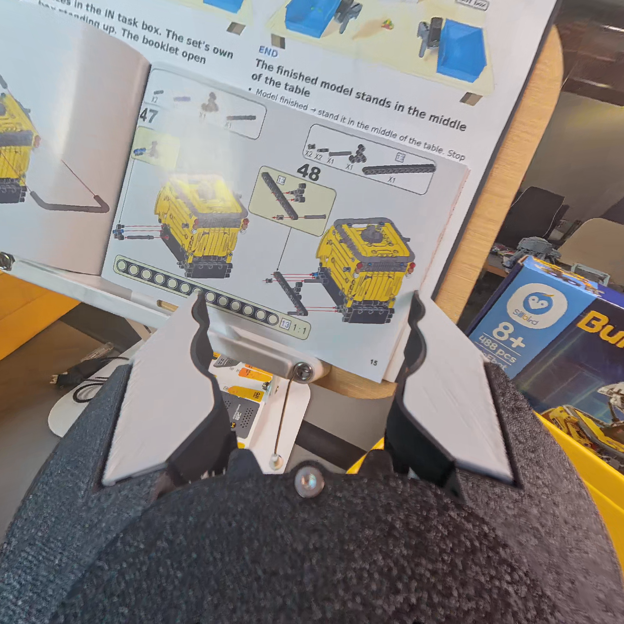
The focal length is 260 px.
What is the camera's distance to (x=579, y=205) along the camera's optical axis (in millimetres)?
2731

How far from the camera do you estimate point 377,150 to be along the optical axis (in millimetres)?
143

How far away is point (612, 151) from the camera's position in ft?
8.227

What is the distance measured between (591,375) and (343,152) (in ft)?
0.987

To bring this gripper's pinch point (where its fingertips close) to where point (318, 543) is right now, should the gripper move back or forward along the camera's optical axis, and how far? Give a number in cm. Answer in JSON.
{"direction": "back", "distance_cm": 10.9}

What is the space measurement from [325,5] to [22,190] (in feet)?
0.629

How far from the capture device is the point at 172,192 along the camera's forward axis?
152 millimetres

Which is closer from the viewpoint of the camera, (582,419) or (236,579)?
(236,579)

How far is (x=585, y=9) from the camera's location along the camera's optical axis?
82.94 inches

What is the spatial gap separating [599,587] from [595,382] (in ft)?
0.972

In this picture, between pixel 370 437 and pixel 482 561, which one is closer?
pixel 482 561

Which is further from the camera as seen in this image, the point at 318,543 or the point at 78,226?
the point at 78,226

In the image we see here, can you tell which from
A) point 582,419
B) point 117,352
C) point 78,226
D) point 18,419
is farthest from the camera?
point 117,352

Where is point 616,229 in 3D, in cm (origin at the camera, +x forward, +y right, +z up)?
(116.3, 135.3, 36.6)

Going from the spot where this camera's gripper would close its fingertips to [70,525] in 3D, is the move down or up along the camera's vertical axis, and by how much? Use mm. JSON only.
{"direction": "down", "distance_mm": 54}

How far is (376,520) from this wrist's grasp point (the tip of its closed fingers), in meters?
0.119

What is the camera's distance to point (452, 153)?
14.2 cm

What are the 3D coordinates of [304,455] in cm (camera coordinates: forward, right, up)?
(27.6, -0.8, -15.2)

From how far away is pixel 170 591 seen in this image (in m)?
0.039

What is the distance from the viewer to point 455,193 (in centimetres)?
14.3

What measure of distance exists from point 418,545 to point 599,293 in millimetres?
312

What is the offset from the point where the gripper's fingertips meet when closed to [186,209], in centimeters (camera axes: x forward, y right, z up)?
(0.0, -7.3, 4.6)

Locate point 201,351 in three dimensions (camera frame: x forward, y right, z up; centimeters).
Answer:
(9.5, -4.0, -1.4)

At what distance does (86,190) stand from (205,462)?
167 mm

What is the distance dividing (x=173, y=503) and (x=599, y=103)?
406.8 cm

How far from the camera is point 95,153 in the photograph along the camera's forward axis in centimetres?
14.6

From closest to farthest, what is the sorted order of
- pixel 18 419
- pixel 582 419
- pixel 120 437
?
pixel 120 437
pixel 18 419
pixel 582 419
